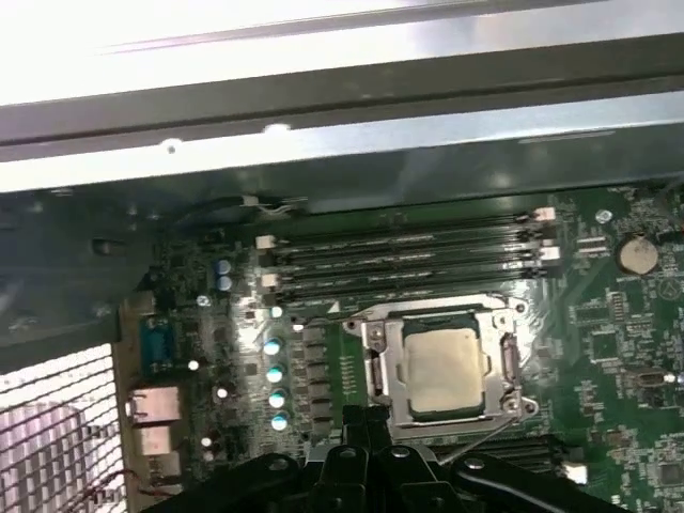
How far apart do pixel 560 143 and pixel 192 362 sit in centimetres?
19.8

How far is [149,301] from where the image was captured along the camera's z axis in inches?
8.44

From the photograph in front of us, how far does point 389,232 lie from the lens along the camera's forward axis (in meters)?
0.236

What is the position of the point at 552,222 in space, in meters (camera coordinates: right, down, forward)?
(0.111, -0.020, 0.220)

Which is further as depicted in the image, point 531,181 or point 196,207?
point 531,181

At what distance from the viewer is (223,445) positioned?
0.770ft

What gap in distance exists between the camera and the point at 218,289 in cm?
23.9

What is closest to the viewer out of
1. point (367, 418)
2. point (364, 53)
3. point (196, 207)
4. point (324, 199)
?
point (367, 418)

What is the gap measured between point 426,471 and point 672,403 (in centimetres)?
21.0

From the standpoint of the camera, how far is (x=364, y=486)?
0.096 m

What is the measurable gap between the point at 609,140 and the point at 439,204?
101mm

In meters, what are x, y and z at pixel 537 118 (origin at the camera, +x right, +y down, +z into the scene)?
(0.042, -0.030, 0.089)

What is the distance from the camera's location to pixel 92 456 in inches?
7.16

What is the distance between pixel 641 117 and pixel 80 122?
4.71 inches

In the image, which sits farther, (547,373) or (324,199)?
(547,373)

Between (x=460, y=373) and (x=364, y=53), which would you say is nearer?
(x=460, y=373)

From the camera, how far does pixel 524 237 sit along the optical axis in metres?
0.230

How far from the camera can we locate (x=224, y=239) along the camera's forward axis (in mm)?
240

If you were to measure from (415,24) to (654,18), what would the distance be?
0.147 meters

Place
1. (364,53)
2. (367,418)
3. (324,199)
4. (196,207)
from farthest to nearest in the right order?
(364,53) → (324,199) → (196,207) → (367,418)

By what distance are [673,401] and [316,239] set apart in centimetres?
21.7

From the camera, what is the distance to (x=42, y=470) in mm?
153

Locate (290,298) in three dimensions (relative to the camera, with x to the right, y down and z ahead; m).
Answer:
(-0.027, 0.021, 0.237)
